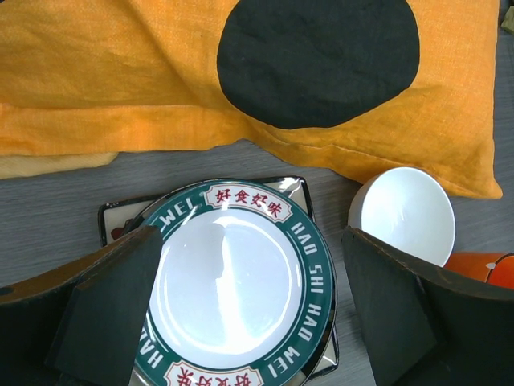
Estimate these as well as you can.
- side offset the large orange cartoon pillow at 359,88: Right: 8.8 cm
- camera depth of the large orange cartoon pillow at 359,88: 25.9 cm
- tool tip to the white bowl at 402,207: 28.0 cm
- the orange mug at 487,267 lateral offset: Right: 24.3 cm
